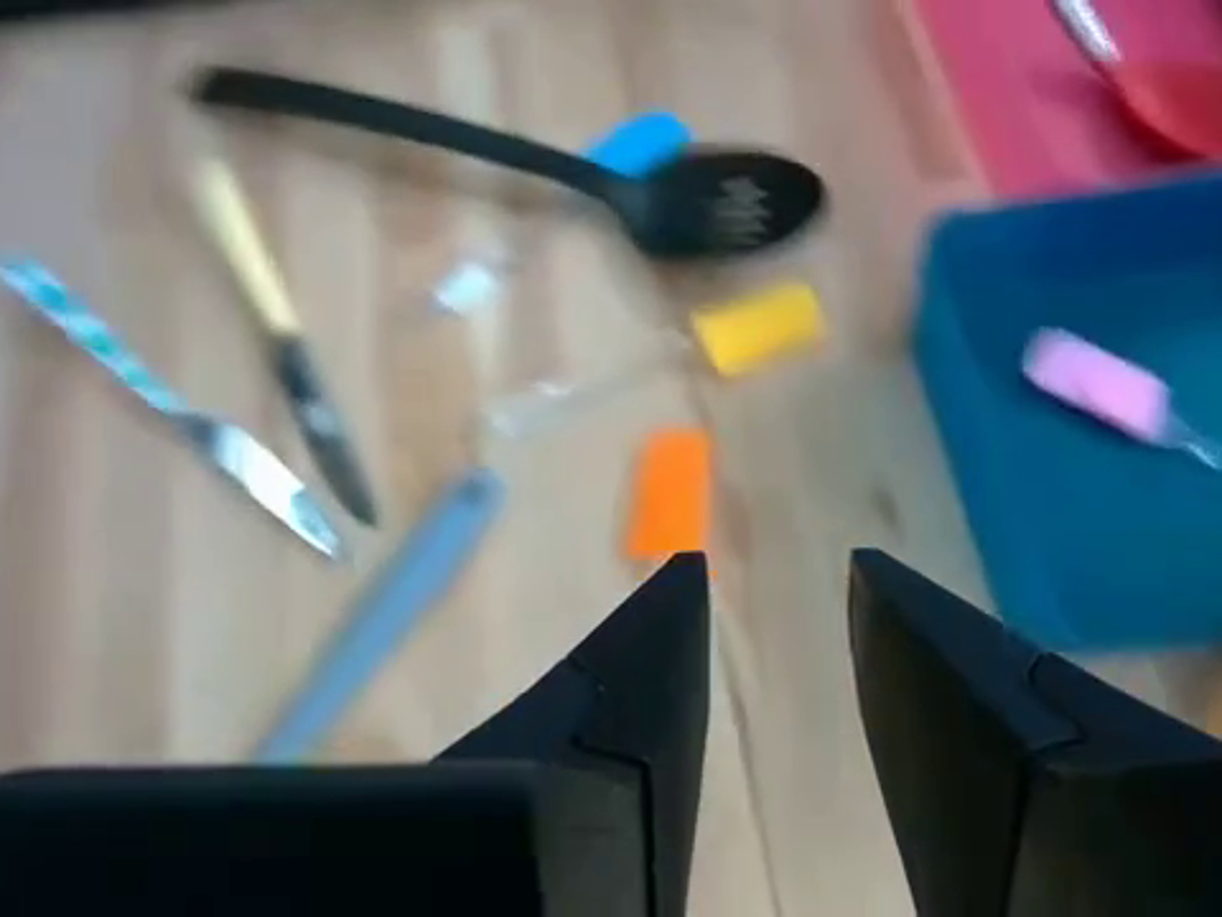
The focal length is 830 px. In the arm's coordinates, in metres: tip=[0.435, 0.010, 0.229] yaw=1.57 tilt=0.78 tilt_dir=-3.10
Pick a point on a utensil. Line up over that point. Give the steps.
Utensil: pixel (222, 441)
Where the gripper would land: (763, 744)
Offset right in the picture ≈ -0.238 m
Offset up in the picture ≈ 0.124 m
Picture right, in the arm's axes = (cos(yaw), sin(yaw)) = (cos(1.57), sin(1.57)) = (0.001, 1.000)
Picture up, in the arm's axes = (-sin(yaw), cos(yaw)) = (-1.000, 0.001)
Move = offset right · picture right + offset up · picture up = -0.238 · (0.001, 1.000) + 0.124 · (-1.000, 0.001) = (-0.124, -0.238) m
Goal = tip + move = (0.435, 0.010) + (-0.124, -0.238) = (0.311, -0.228) m
Length of the move = √((-0.124)² + (-0.238)²) = 0.268 m
Lined up to begin with (within 0.02 m)? 0.268 ≥ 0.02, so no
